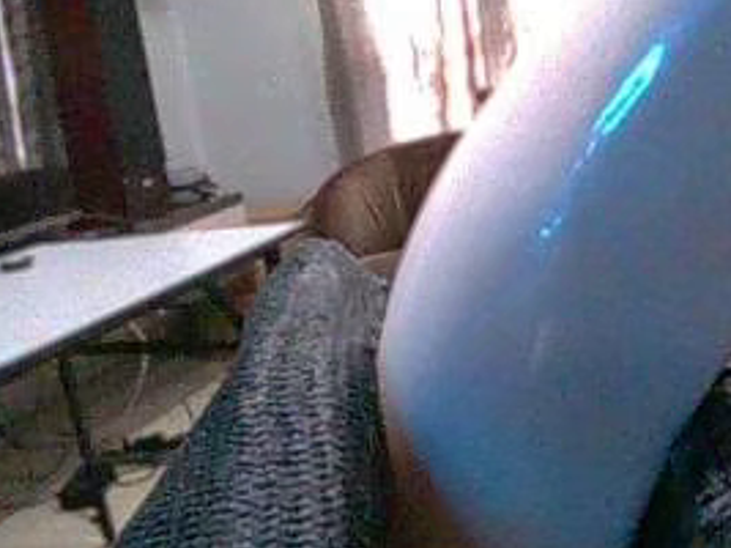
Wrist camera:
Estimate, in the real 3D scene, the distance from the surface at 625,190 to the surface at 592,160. 0.1in.
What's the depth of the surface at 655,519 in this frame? 2.8in.
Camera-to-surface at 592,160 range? 2.6in.
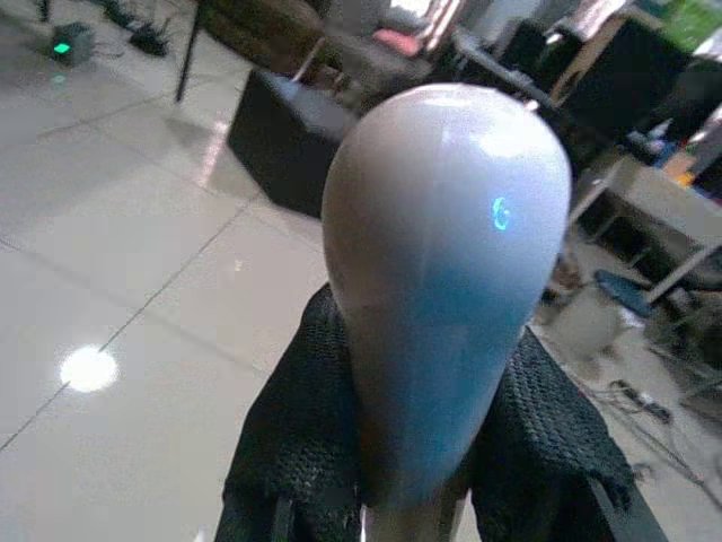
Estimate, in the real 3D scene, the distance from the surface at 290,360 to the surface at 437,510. 1.3in.
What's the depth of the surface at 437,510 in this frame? 2.8in.
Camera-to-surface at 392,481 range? 2.6in.
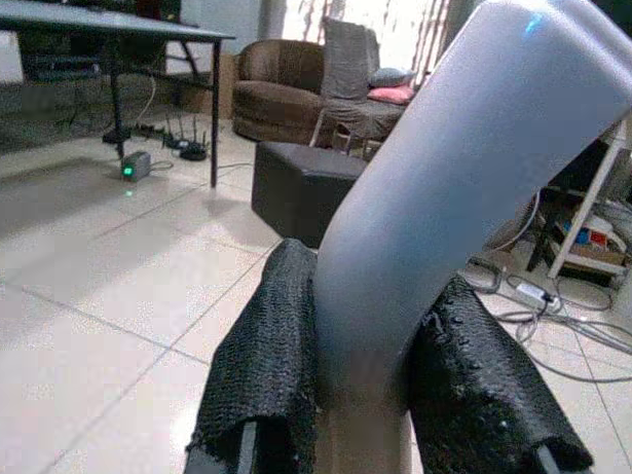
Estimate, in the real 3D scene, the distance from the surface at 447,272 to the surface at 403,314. 0.4in.
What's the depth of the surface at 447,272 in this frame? 2.7in.
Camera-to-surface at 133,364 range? 35.2in.
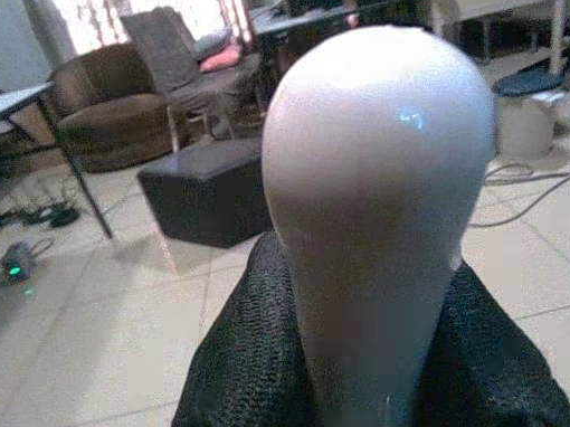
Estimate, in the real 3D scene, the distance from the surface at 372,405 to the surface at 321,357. 0.4in.
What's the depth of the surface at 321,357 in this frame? 2.3in.
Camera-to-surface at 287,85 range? 2.4in.
